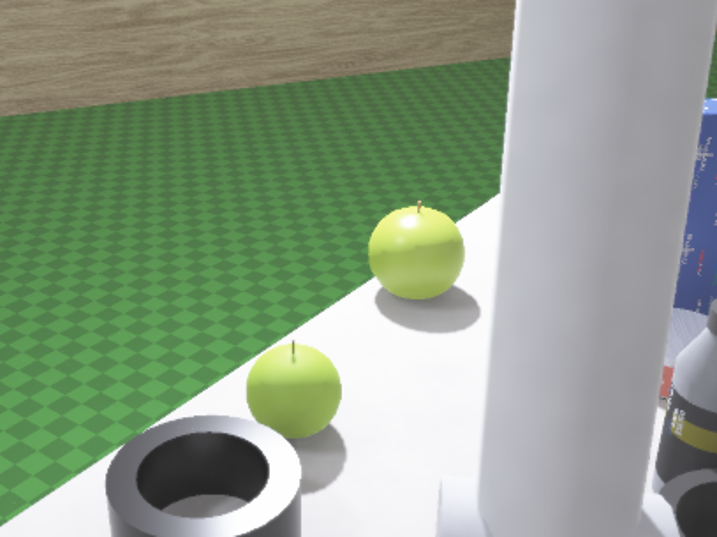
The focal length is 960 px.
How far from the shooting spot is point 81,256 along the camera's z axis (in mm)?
2411

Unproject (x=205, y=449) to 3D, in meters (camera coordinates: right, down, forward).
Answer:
(-0.093, 0.110, 0.581)

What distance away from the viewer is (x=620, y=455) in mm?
323

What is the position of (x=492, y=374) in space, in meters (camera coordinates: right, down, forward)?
(0.046, 0.036, 0.335)

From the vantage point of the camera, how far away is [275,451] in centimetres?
56.1

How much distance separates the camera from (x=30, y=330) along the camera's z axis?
2.081 m

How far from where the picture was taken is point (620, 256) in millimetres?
297

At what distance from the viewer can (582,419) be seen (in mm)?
316

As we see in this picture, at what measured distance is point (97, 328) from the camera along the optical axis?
2096 millimetres

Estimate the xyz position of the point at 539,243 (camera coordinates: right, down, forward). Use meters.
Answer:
(0.056, -0.008, 0.304)

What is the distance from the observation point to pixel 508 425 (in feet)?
1.082

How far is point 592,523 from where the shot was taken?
331mm
